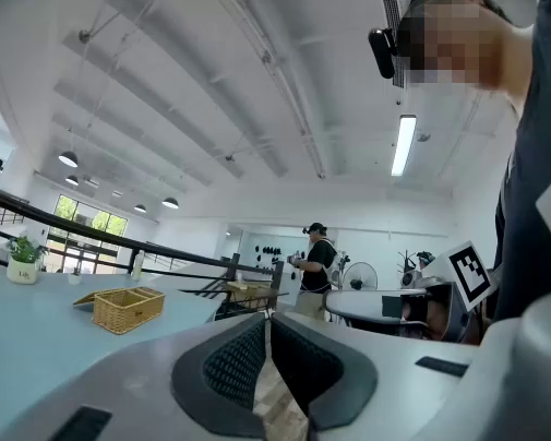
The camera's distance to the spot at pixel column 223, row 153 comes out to 4.29 metres.
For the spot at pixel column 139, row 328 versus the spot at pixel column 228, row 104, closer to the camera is the spot at pixel column 139, row 328.
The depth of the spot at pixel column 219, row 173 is 5.05 metres.
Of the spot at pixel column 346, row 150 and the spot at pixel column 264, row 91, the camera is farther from the spot at pixel column 346, row 150.
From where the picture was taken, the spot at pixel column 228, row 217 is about 5.08 metres away.
